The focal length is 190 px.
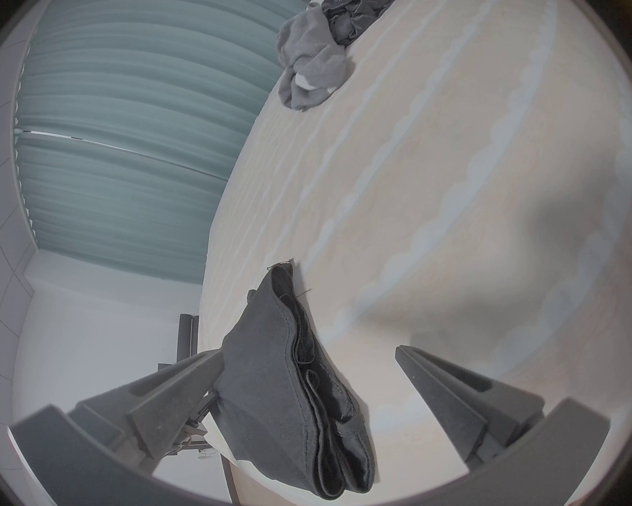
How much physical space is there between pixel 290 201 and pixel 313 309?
159 millimetres

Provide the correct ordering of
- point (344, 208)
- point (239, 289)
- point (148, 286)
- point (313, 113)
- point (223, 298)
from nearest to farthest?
point (344, 208), point (313, 113), point (239, 289), point (223, 298), point (148, 286)

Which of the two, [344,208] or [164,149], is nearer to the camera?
[344,208]

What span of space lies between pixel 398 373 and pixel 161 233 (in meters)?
2.242

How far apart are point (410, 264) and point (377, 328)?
0.152ft

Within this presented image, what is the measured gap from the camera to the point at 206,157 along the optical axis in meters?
1.258

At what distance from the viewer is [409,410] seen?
0.265ft

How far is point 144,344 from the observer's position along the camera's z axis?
1609 mm

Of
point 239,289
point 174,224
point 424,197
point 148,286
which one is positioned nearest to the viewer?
point 424,197

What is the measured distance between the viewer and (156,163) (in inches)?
44.11

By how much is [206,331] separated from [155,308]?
1916mm

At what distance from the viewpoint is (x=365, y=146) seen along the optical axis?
0.529 ft

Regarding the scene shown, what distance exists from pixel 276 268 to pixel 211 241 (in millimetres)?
1056

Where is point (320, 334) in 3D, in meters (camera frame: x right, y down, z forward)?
(0.005, 0.070, 0.154)

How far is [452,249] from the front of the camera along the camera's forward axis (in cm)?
9.0

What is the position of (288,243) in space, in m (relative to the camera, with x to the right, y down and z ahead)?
(-0.035, -0.011, 0.236)

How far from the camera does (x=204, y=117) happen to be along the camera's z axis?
104.4 cm

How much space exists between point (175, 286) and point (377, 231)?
9.048ft

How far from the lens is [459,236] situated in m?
0.088

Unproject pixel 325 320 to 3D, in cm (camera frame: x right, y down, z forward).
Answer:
(0.8, 5.7, 15.4)

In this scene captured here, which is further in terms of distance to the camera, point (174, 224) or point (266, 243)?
point (174, 224)

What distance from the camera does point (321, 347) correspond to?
149 mm
